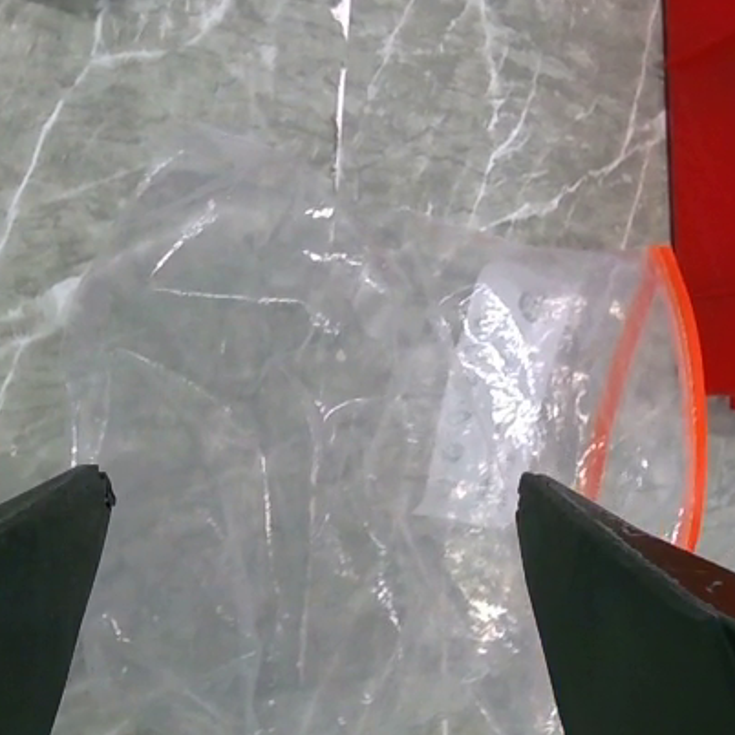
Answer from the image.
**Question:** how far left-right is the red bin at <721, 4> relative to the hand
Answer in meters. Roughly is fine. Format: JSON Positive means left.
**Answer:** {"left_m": -0.22}

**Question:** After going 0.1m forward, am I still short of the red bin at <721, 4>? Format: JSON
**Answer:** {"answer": true}

